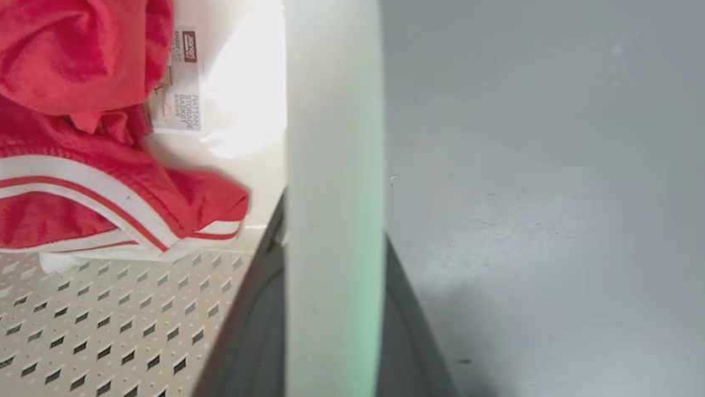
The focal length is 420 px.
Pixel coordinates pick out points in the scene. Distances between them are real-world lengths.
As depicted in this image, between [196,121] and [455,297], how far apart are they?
295mm

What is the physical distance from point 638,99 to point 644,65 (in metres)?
0.025

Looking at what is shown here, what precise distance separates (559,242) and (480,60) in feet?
0.568

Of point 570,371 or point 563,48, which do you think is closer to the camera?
point 563,48

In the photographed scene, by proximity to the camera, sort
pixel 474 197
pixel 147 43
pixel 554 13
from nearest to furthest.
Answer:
pixel 147 43
pixel 554 13
pixel 474 197

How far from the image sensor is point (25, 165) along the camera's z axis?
17.4 cm

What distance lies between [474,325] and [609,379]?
0.466 ft

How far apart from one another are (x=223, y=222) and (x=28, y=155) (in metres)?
0.104

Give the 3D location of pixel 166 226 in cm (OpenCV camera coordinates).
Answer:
(-10.1, 1.5, 21.9)

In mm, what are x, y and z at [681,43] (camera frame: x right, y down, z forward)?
(227, -107, 290)

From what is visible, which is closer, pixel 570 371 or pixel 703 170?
pixel 703 170

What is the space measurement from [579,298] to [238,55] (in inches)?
14.15

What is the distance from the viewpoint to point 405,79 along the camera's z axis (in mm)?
330

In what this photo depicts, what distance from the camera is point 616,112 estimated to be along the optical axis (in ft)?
1.042

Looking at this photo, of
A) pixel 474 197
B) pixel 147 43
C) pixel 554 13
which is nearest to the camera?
pixel 147 43

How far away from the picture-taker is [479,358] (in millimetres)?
441

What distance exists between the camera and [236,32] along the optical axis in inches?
8.55

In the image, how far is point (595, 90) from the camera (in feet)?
1.026

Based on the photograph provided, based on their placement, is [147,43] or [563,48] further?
[563,48]

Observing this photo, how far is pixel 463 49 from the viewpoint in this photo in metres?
0.313

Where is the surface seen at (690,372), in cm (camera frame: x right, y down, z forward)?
(31.4, 16.2, 41.2)

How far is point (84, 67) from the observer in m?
0.163

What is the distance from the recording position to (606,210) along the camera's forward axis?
1.159 feet
